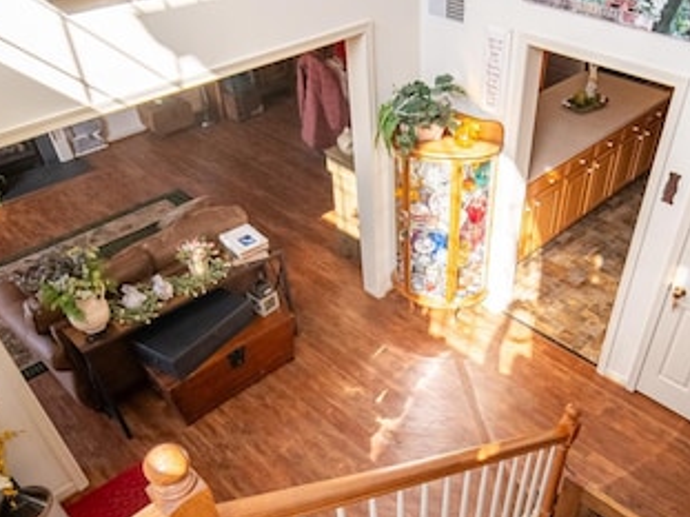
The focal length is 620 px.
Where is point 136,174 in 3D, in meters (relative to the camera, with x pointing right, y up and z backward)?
(-2.38, 0.94, -7.83)

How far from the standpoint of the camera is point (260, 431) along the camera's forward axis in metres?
4.25

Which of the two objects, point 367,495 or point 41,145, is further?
point 41,145

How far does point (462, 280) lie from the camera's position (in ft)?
15.6

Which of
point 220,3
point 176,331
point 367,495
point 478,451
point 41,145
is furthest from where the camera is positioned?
point 41,145

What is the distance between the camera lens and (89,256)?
4.27m

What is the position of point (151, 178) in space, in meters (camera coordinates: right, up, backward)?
(-2.18, 0.88, -7.72)

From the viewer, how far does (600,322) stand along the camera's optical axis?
4.74 metres

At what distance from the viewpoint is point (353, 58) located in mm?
4265

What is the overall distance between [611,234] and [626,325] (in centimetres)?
198

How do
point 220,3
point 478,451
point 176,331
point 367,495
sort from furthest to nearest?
point 176,331
point 220,3
point 478,451
point 367,495

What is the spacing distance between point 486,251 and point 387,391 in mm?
1333

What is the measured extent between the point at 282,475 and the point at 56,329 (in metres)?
1.75

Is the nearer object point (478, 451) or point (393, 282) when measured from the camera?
point (478, 451)

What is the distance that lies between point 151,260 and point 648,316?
343cm

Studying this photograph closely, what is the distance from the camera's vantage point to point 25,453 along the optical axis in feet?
12.1

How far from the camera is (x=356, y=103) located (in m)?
4.44

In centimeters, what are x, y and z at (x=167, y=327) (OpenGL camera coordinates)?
(-118, -49, -439)

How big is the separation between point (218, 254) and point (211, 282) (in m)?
0.30

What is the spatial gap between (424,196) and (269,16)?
1.51 meters

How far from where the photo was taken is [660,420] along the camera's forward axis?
3889 mm

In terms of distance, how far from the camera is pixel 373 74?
14.1 ft

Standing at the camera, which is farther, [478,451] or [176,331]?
[176,331]
